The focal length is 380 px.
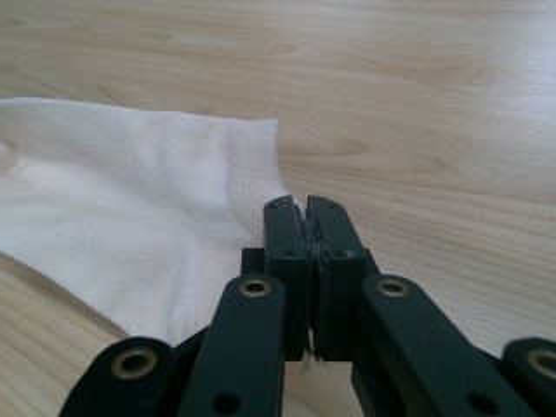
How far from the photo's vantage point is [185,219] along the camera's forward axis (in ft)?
0.462

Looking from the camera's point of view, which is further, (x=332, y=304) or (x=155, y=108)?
(x=155, y=108)

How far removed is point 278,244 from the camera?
0.084 metres

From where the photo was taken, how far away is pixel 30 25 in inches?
13.09

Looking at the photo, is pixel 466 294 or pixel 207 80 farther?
pixel 207 80

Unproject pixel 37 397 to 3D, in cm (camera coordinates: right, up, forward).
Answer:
(-9.5, -7.4, 14.5)

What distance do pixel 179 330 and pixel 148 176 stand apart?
0.218ft

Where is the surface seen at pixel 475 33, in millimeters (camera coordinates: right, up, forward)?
(102, 91, 197)

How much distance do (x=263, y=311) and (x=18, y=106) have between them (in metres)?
0.165

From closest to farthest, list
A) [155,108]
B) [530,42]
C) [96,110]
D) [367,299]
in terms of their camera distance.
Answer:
1. [367,299]
2. [96,110]
3. [530,42]
4. [155,108]

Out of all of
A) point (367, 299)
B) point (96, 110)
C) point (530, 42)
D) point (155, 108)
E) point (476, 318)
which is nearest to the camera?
point (367, 299)

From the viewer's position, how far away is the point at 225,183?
135mm

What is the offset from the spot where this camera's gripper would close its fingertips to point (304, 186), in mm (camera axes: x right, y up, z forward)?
(6, 18, 58)

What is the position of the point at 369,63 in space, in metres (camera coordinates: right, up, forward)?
(0.049, 0.078, 0.204)

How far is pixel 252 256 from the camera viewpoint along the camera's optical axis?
0.297 feet

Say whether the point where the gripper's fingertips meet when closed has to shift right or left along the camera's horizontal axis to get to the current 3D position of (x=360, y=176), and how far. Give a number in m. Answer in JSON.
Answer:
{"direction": "right", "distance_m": 0.030}

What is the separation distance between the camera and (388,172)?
164 mm

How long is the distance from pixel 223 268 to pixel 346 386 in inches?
2.21

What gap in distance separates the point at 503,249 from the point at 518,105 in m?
0.072

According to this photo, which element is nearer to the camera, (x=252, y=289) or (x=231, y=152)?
(x=252, y=289)

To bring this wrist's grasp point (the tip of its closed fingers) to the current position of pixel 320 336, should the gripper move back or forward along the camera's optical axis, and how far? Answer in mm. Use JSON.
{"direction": "back", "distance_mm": 30}

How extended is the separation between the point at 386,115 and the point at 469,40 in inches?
2.53

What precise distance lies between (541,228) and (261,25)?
0.655ft

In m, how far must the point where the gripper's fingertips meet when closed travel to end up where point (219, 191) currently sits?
0.038

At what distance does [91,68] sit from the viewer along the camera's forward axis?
0.268 metres

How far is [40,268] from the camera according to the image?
5.69 inches

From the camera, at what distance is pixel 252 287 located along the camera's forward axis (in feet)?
0.245
